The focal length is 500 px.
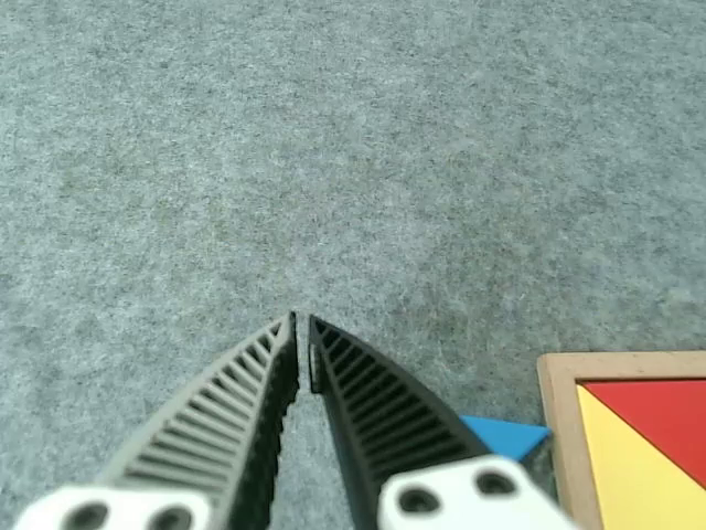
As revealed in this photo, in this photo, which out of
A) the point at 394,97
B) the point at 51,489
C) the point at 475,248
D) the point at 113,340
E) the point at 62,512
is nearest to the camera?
the point at 62,512

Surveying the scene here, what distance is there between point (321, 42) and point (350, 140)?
0.068 meters

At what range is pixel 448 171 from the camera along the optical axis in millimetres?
238

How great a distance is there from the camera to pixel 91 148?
0.238 meters

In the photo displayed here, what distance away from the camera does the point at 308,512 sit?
6.89 inches

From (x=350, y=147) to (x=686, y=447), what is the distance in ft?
0.605

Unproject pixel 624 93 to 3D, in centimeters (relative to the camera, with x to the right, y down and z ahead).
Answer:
(14.3, -9.1, 26.1)

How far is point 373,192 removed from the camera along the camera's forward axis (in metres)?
0.232

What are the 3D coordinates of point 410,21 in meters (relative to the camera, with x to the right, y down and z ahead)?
(0.033, -0.137, 0.280)

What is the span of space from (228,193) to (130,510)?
0.175m

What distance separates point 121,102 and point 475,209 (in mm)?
182

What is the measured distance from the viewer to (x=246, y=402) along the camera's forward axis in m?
0.098

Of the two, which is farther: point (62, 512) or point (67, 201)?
point (67, 201)

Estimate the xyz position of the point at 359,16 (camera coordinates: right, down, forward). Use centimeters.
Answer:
(0.4, -14.1, 28.1)

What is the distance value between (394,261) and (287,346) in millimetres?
108

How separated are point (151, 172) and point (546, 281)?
0.185 m

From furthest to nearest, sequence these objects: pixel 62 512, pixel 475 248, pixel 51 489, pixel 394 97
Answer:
pixel 394 97 → pixel 475 248 → pixel 51 489 → pixel 62 512

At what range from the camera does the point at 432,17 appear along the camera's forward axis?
282 millimetres

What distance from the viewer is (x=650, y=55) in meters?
0.274

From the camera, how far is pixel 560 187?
23.5 cm

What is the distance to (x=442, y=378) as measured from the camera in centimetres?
19.6

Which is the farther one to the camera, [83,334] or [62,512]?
[83,334]

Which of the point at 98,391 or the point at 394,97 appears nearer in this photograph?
the point at 98,391
